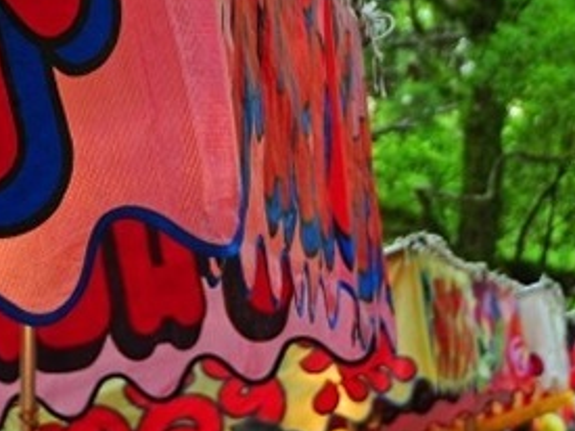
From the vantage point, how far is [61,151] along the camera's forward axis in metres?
3.37

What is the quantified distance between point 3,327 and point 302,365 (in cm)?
252

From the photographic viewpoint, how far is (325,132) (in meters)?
5.11

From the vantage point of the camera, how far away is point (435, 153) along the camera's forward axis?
80.7ft

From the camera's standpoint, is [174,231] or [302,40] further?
[302,40]

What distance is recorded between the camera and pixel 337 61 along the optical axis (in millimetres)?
5798

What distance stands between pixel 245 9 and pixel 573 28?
17.6 metres

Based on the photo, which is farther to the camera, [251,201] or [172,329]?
[172,329]

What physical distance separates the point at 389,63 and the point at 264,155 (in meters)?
20.4

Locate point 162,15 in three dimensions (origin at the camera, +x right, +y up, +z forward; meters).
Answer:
(-0.21, 0.34, 3.16)

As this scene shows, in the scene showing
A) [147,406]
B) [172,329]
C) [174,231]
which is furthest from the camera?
[147,406]

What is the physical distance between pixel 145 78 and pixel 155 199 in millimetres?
210

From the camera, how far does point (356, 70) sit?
6.69 metres

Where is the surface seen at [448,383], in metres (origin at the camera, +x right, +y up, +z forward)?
(0.92, -0.95, 10.84)

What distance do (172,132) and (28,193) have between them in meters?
0.38

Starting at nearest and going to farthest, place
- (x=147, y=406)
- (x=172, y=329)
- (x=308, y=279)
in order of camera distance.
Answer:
(x=308, y=279) → (x=172, y=329) → (x=147, y=406)

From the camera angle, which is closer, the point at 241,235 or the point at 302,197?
the point at 241,235

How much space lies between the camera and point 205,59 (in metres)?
3.13

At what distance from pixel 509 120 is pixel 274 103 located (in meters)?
19.4

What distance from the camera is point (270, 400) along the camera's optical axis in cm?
896

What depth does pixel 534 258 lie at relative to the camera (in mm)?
27980

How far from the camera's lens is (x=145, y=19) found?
3.20m

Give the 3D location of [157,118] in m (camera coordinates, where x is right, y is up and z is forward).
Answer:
(-0.22, 0.17, 3.22)
